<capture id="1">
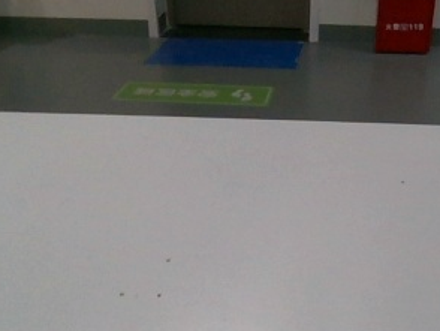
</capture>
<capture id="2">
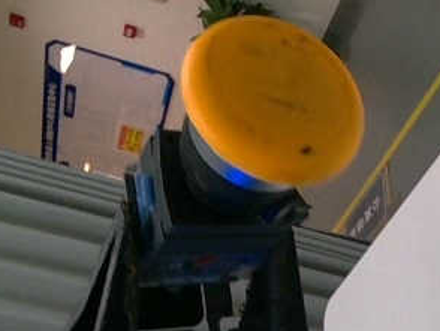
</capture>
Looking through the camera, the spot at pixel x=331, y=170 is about 0.11 m away.
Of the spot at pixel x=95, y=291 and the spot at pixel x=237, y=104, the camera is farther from the spot at pixel x=95, y=291.
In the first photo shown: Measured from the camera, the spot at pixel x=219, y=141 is 0.61 m away.
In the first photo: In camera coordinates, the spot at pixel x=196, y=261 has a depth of 0.42 m.
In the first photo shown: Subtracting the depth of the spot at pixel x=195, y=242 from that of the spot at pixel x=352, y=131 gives 0.18 m.
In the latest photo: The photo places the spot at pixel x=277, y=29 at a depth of 0.12 m.
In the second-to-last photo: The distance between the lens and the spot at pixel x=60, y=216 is 0.49 m.
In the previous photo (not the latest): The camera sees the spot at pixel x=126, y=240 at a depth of 0.45 m.
